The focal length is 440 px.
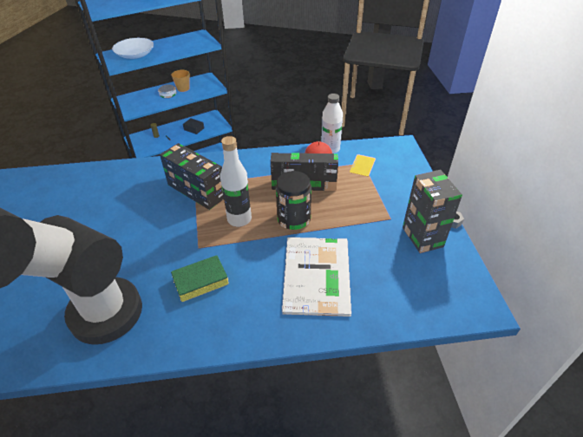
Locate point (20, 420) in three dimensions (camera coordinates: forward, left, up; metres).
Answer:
(1.570, 0.964, -0.721)

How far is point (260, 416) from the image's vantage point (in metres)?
1.568

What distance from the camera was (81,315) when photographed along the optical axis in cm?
85.0

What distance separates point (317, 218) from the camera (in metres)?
1.084

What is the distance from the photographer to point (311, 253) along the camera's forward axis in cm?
99.5

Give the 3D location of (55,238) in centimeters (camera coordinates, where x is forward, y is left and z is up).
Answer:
(68.5, 36.7, -3.0)

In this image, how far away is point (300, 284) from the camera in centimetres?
93.4

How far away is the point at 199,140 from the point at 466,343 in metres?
1.635

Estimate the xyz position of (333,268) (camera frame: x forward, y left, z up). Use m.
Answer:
(0.964, -0.093, -0.109)

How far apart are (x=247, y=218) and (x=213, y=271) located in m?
0.180

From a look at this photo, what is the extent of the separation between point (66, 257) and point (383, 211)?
0.714m

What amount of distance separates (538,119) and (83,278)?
3.280ft

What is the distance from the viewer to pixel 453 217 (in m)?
0.944

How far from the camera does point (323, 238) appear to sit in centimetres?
102.6

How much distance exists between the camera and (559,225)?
3.158 ft

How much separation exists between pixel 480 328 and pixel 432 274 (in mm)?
148

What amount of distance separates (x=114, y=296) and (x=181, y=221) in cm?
29.3

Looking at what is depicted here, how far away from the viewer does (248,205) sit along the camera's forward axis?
3.431 ft
